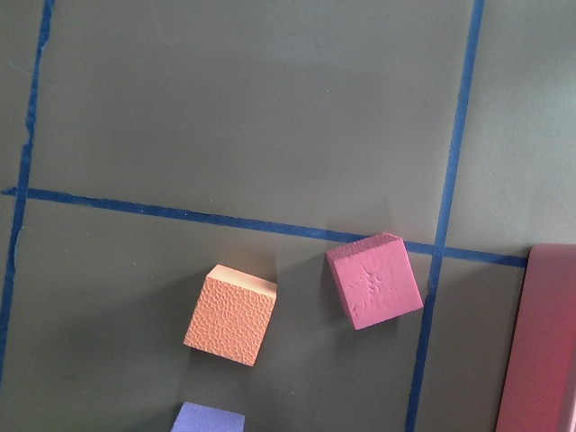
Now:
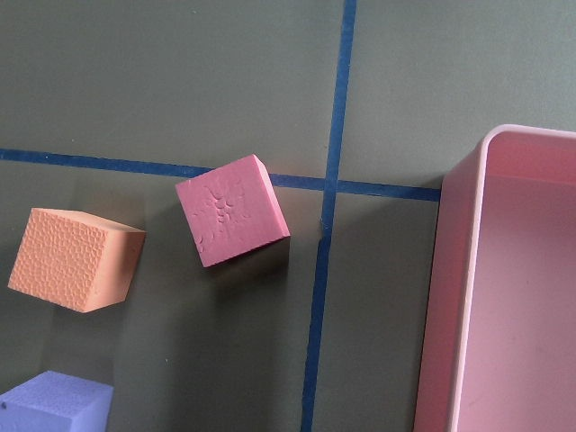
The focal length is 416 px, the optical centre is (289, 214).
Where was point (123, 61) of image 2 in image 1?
[260, 130]
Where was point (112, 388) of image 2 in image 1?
[244, 417]
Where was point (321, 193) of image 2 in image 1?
[430, 256]
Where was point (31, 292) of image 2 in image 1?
[205, 348]
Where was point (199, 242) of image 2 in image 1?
[352, 309]
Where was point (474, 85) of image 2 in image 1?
[559, 173]
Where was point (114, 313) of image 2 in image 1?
hidden
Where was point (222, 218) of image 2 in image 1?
[373, 290]
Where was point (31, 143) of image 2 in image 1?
[170, 200]
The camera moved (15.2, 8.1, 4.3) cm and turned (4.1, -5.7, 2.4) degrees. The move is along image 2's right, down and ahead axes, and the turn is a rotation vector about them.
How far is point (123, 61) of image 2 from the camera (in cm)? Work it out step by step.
Match in image 1: (260, 130)
Lens distortion: small
With the camera's turn undone = (260, 130) rotated by (-4.1, 5.7, -2.4) degrees = (299, 161)
Disparity in x = 299 - 123 = 176 px
Pixels from centre = 299 - 289 = 10 px
Depth = (focal length · move right - pixels from centre · move ahead) / disparity = (416 · 15.2 - 10 · 4.3) / 176 = (6323.2 - 43) / 176 = 6280.2 / 176 = 35.7 cm
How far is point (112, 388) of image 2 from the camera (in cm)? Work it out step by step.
Match in image 1: (244, 417)
Lens distortion: small
With the camera's turn undone = (244, 417) rotated by (-4.1, 5.7, -2.4) degrees = (294, 455)
Disparity in x = 294 - 112 = 182 px
Pixels from centre = 294 - 289 = 5 px
Depth = (focal length · move right - pixels from centre · move ahead) / disparity = (416 · 15.2 - 5 · 4.3) / 182 = (6323.2 - 21.5) / 182 = 6301.7 / 182 = 34.6 cm
